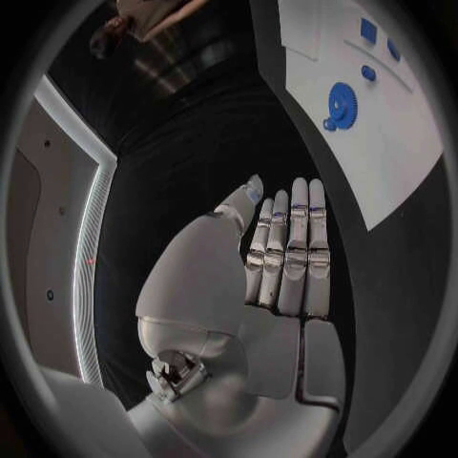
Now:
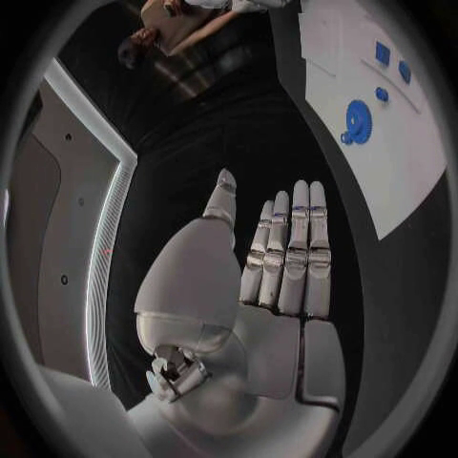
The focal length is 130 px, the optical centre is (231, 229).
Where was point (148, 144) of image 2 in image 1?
[127, 144]
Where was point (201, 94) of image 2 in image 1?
[182, 90]
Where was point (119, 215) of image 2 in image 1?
[101, 221]
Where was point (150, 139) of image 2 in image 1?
[130, 140]
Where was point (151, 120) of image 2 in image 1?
[130, 120]
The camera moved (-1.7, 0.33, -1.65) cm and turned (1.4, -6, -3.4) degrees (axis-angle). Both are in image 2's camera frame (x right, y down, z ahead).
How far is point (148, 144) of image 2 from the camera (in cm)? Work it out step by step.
Same point in image 1: (127, 144)
Lens distortion: too large to triangulate
Depth ≈ 115.2 cm
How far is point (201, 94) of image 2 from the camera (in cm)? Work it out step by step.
Same point in image 1: (182, 90)
Lens distortion: too large to triangulate
Depth ≈ 91.6 cm
